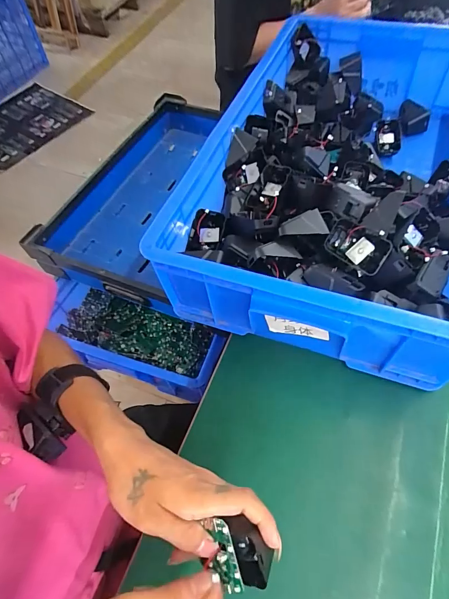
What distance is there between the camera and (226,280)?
0.373 m

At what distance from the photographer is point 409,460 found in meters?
0.365

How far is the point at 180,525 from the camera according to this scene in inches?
9.46

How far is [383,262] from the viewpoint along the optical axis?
38.5 centimetres

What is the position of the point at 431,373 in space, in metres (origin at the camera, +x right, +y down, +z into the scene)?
(0.248, 0.091, 0.380)

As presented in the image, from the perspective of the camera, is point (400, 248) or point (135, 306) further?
point (135, 306)

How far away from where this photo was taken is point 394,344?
361 mm

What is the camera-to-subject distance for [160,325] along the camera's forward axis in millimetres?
779

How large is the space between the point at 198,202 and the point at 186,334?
1.179ft

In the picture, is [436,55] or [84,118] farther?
[84,118]

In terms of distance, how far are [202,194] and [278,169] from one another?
11.2 cm

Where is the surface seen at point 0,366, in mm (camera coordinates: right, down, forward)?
(-214, 67, 325)

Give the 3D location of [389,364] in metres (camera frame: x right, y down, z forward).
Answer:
(0.205, 0.083, 0.398)

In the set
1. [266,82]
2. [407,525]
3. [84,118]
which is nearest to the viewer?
[407,525]

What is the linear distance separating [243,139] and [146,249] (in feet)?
0.893

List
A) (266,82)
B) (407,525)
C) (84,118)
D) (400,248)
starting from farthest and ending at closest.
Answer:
(84,118)
(266,82)
(400,248)
(407,525)

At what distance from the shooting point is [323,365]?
0.437 metres

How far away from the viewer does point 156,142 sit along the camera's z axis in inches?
41.68

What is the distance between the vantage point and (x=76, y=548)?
0.370 m

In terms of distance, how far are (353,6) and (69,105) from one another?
1.910m

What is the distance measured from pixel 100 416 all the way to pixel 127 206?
711 millimetres

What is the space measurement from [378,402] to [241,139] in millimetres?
440
